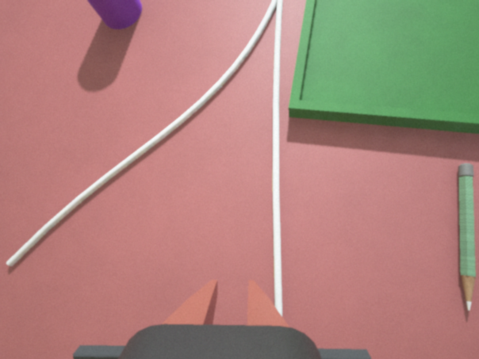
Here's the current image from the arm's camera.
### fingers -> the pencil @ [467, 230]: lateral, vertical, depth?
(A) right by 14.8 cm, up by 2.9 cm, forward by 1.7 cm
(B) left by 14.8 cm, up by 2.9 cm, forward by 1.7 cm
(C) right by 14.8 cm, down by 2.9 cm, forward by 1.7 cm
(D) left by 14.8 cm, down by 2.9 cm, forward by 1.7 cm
(A) right by 14.8 cm, up by 2.9 cm, forward by 1.7 cm

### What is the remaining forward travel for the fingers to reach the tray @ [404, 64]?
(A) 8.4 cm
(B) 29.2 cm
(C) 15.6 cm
(A) 8.4 cm

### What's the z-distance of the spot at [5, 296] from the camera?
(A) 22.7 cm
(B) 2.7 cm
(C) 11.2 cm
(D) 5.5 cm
(A) 22.7 cm

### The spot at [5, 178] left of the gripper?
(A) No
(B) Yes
(B) Yes

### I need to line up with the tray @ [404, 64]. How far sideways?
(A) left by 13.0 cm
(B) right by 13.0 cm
(B) right by 13.0 cm

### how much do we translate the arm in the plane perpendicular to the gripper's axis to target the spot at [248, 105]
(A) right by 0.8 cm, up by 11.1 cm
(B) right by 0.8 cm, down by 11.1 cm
(A) right by 0.8 cm, up by 11.1 cm

